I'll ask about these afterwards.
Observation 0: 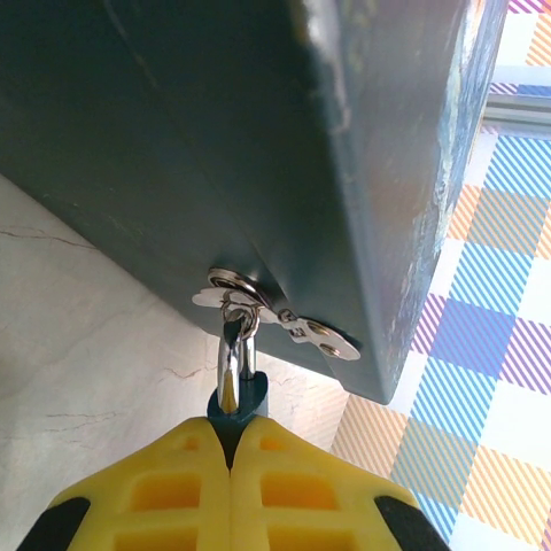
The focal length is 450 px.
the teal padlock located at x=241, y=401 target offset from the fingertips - Right by 2mm, up by 9mm, forward by 3mm.
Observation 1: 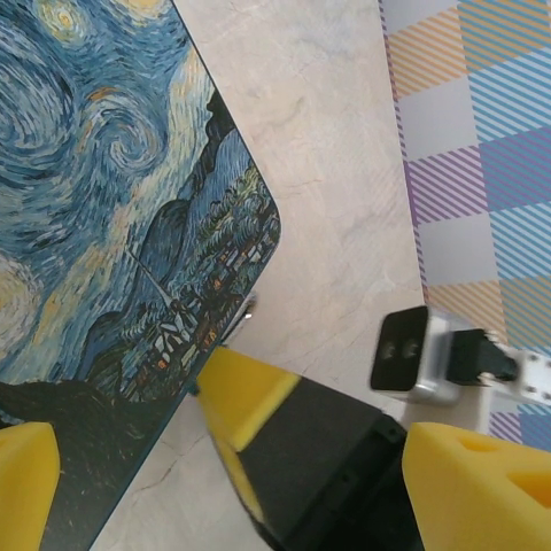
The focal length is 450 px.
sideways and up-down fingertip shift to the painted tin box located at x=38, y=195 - Left by 46mm, up by 43mm.
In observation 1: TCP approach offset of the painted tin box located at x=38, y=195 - 37mm.
